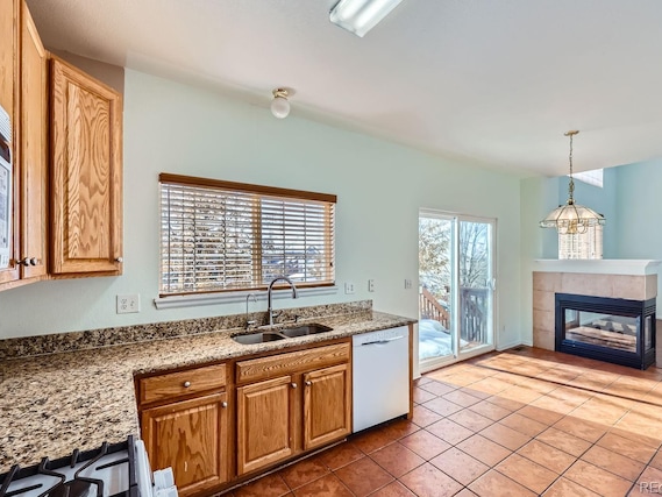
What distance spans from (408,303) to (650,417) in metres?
2.24

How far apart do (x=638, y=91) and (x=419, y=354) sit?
3045 mm

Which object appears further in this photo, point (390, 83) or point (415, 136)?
point (415, 136)

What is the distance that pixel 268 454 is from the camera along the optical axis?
2.20m

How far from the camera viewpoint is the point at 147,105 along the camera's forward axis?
7.53 feet

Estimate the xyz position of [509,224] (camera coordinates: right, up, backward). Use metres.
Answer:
(2.59, 0.35, -5.00)

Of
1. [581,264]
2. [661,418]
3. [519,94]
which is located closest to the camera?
[519,94]

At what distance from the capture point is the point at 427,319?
4.12 m

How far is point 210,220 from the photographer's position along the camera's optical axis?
2526 millimetres

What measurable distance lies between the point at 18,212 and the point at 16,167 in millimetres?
154

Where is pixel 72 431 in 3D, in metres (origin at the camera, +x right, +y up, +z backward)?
(-0.82, -0.58, -1.15)

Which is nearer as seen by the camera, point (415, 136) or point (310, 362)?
point (310, 362)

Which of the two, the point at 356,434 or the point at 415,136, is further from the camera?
the point at 415,136

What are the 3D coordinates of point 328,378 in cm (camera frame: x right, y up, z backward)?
(-1, -91, -245)

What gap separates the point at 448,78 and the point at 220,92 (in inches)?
61.5

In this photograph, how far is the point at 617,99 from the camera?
2464 millimetres

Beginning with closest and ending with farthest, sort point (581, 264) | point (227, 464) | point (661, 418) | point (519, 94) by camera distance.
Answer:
point (227, 464), point (519, 94), point (661, 418), point (581, 264)

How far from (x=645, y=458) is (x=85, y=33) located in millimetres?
4314

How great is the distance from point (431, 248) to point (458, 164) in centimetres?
113

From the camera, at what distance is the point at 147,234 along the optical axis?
2310 millimetres

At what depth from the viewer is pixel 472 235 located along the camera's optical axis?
15.3 ft

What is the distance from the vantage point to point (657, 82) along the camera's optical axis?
2199mm

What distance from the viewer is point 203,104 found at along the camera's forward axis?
249 cm
